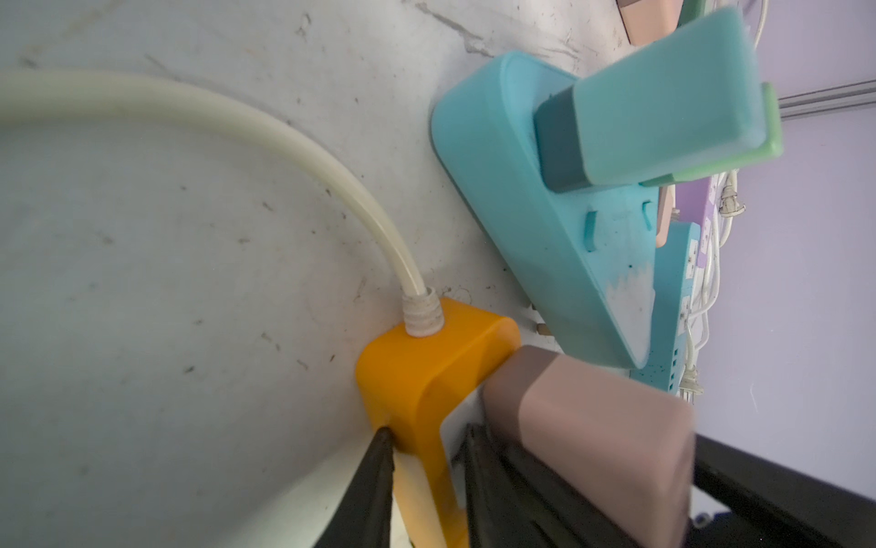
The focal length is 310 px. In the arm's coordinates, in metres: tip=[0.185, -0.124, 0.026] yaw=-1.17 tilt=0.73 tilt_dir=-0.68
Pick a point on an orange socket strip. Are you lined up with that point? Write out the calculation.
Orange socket strip: at (412, 380)
Going straight down, the gripper lands at: (430, 448)
Offset right in the picture ~ -0.007 m
Offset up in the picture ~ 0.024 m
Picture right, in the arm's axes = (cos(yaw), sin(yaw)) = (cos(-1.17), sin(-1.17)) = (0.390, -0.921)
Picture up, in the arm's axes = (-sin(yaw), cos(yaw)) = (0.921, 0.390)
Move = offset right * picture right + offset up * picture up = -0.007 * (0.390, -0.921) + 0.024 * (0.921, 0.390) = (0.019, 0.016) m
Goal = tip + move = (0.185, -0.124) + (0.019, 0.016) = (0.204, -0.108) m
Distance to move = sqrt(0.019**2 + 0.016**2) = 0.025 m
Lined up (within 0.02 m)? 0.025 >= 0.02, so no
